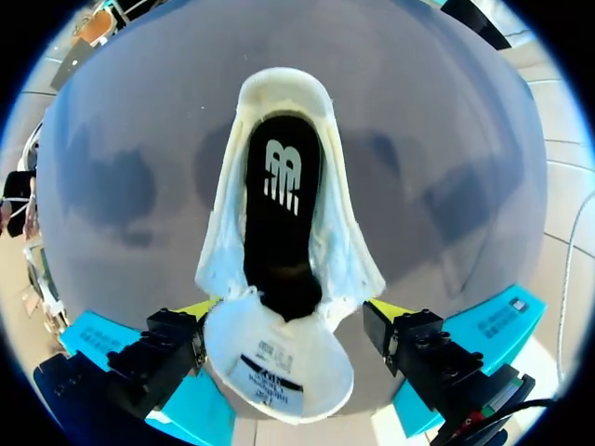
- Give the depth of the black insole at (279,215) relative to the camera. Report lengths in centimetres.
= 15.8
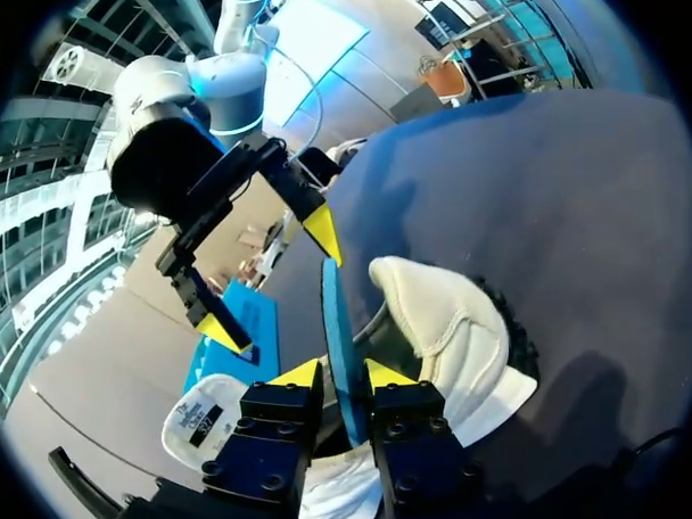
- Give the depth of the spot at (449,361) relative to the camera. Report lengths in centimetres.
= 8.4
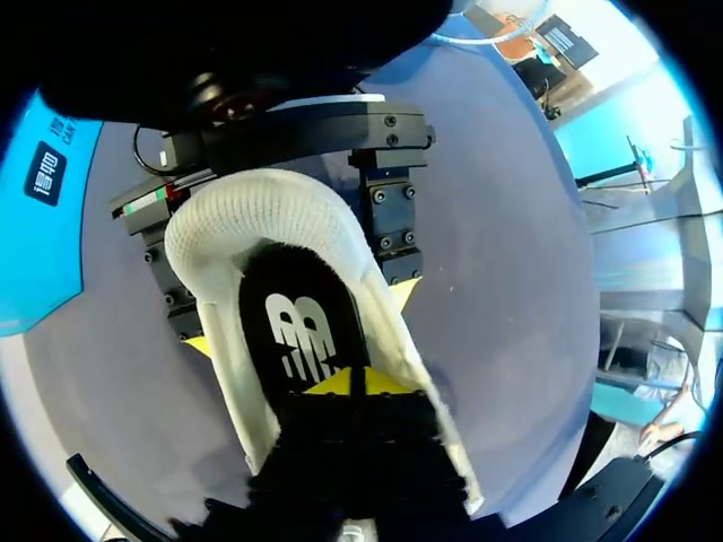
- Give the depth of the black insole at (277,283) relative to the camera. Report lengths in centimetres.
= 11.6
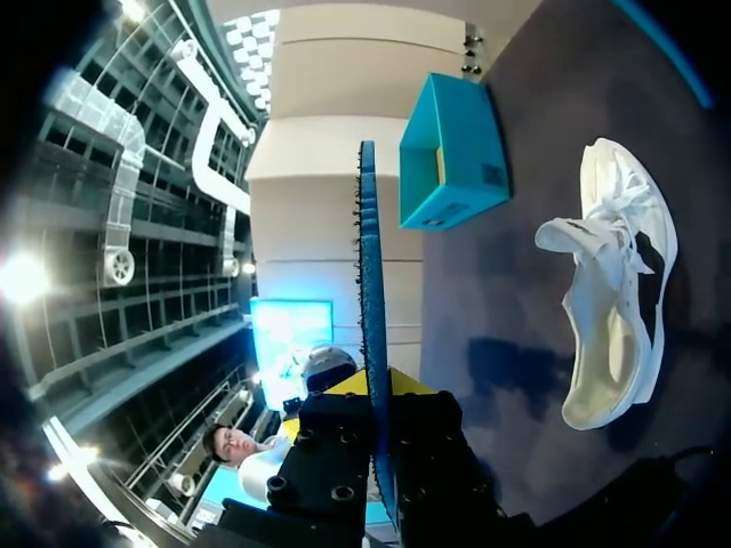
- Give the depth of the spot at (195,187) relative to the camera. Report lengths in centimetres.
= 409.2
